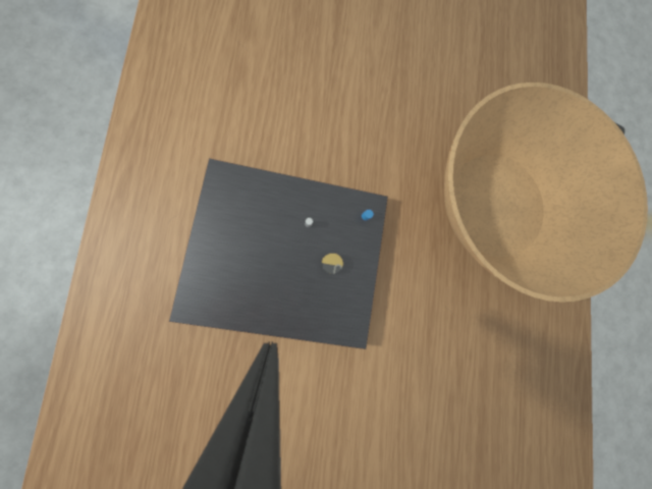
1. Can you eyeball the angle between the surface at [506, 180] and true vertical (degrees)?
90°.
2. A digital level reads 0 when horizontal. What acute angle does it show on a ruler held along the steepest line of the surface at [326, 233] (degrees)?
0°.
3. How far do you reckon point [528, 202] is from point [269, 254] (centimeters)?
35.9 centimeters.
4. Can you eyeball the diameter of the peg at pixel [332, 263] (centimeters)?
2.2 centimeters.
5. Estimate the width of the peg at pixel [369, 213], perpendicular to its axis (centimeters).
1.0 centimeters.
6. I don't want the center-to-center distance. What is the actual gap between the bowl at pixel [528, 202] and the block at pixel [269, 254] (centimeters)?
6.2 centimeters.
